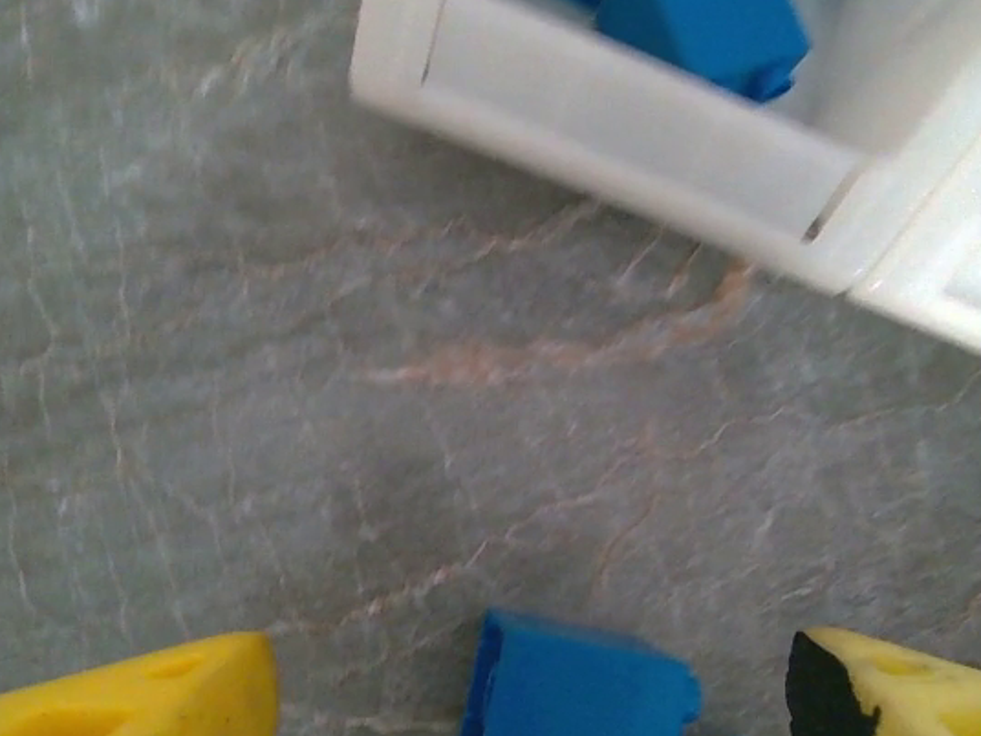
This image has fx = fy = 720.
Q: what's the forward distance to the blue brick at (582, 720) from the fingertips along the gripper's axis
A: 2.8 centimeters.
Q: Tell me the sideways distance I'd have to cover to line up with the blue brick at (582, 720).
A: Right by 1.1 centimeters.
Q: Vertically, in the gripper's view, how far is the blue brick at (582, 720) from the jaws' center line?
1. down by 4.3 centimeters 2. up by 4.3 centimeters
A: 1
